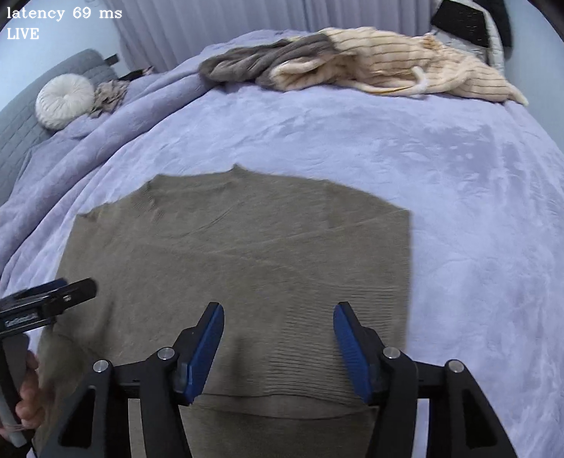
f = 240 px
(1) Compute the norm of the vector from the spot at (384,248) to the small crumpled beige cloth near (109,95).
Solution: around 128 cm
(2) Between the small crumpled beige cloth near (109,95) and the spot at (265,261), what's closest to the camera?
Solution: the spot at (265,261)
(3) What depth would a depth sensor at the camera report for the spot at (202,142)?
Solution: around 33 cm
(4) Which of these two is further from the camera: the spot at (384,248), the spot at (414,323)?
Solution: the spot at (384,248)
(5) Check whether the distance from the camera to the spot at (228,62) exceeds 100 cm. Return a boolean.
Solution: false
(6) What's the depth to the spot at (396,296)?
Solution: around 14 cm
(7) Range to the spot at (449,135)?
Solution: around 24 cm
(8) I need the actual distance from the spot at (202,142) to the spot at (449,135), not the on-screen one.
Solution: around 36 cm
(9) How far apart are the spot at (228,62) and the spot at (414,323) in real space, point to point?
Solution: around 58 cm
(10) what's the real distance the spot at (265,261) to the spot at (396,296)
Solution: around 10 cm
